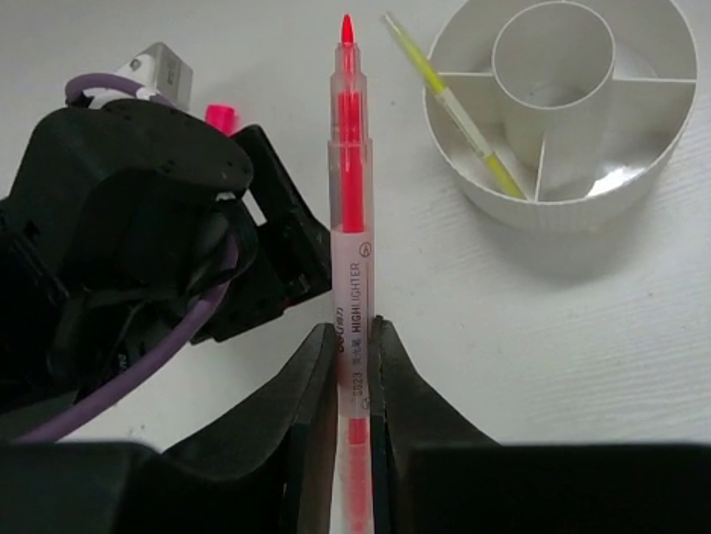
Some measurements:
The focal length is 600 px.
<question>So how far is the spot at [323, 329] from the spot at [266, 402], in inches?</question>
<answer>1.7</answer>
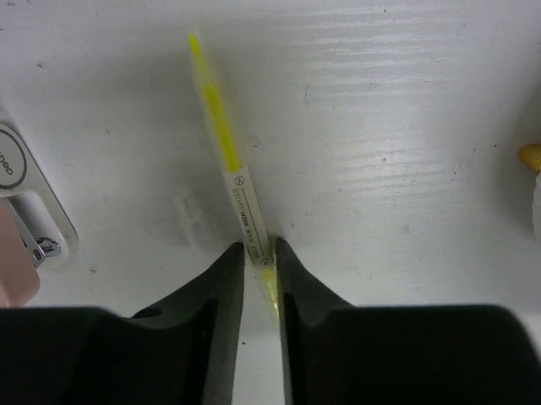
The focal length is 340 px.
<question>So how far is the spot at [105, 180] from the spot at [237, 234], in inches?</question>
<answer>2.3</answer>
